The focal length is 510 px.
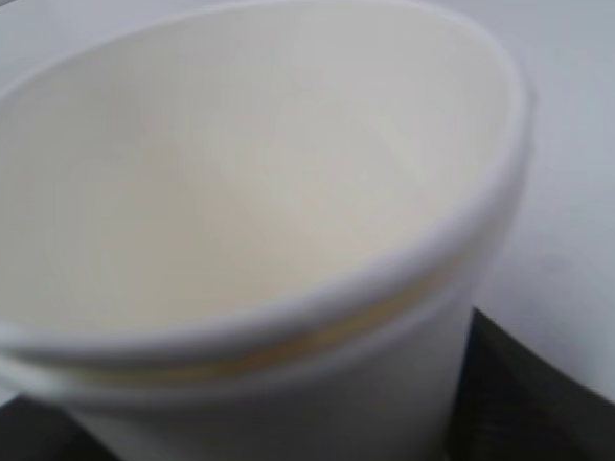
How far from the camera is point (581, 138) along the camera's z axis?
0.619ft

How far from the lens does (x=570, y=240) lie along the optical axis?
0.152 m

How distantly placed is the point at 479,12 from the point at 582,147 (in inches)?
5.97

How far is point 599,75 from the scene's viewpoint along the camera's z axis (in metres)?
0.218

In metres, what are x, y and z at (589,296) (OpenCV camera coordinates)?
(0.074, 0.017, 0.137)

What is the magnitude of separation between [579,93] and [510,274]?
0.108 m

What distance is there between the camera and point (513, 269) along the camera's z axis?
149 mm

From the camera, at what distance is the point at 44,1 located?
655mm

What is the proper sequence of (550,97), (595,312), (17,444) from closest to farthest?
(17,444) < (595,312) < (550,97)

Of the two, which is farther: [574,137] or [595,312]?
[574,137]

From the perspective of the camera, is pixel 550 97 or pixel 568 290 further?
pixel 550 97

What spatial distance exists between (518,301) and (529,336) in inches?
0.45

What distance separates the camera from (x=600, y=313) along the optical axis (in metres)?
0.132

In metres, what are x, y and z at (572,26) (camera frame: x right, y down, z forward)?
(0.134, -0.103, 0.259)

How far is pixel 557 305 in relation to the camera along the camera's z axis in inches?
5.37

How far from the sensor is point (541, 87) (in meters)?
0.221

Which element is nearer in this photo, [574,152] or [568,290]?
[568,290]

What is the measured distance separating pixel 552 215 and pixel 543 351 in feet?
0.168

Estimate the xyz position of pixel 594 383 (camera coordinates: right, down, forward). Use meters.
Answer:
(0.065, 0.035, 0.119)

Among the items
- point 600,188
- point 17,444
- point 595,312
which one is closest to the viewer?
point 17,444

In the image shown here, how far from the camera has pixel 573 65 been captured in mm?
230

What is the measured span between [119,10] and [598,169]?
48.9 centimetres

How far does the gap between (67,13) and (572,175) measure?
1.880 feet
